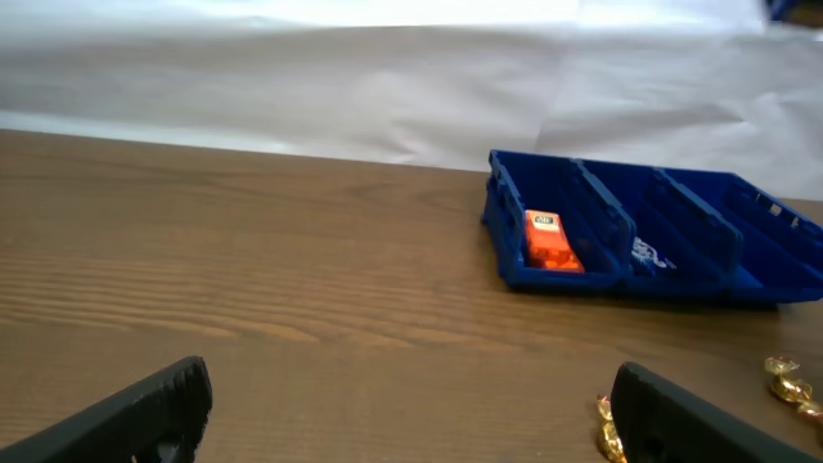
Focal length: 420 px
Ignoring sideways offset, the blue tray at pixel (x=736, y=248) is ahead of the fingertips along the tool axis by 27.1 centimeters.
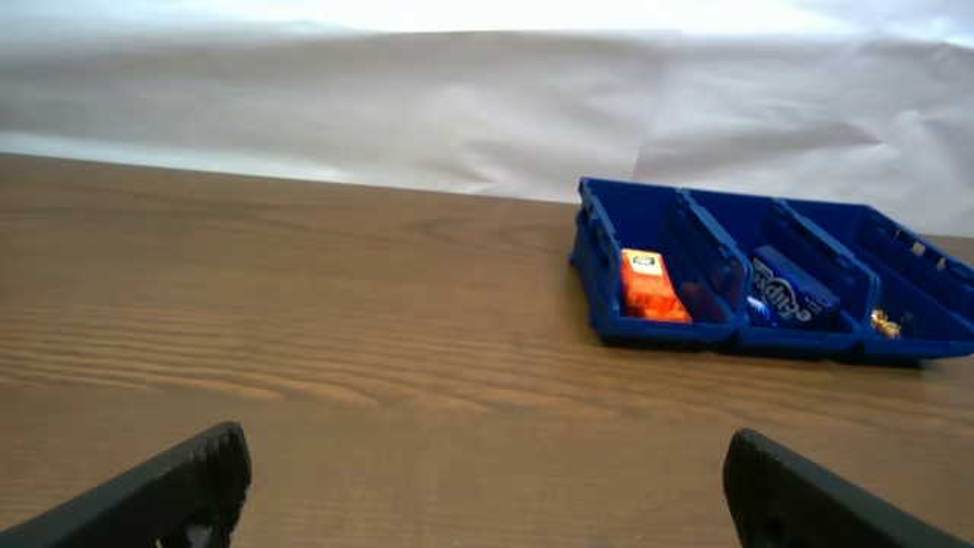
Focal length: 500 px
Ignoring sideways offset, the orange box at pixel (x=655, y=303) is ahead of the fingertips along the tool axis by 27.7 centimeters.
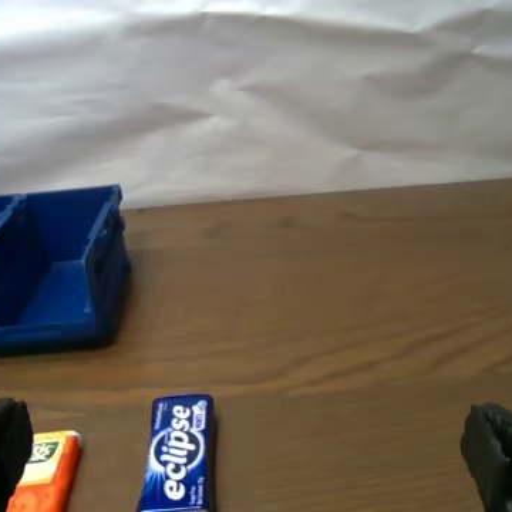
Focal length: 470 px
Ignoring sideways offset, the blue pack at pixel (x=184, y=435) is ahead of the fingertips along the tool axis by 10.9 centimeters.
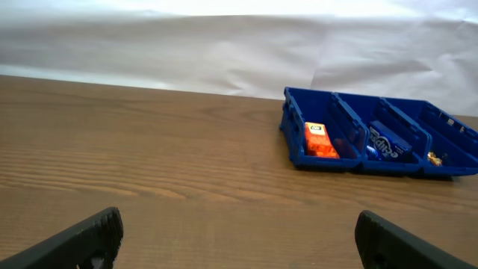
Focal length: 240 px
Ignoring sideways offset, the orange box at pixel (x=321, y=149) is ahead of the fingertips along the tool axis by 27.7 centimeters.
